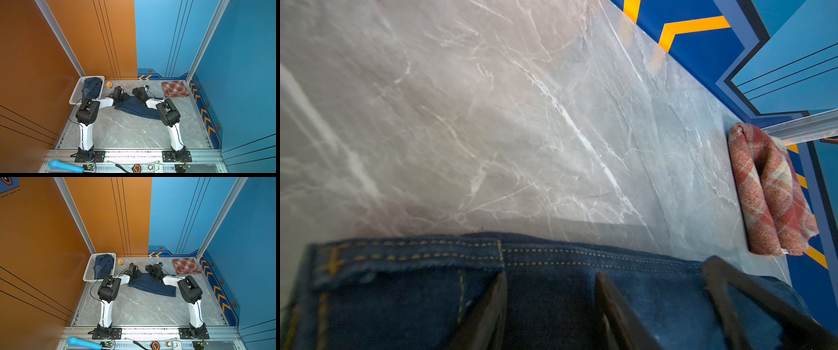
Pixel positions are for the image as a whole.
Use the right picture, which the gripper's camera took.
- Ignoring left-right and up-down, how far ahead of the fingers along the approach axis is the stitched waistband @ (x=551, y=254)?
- Roughly 11 mm.
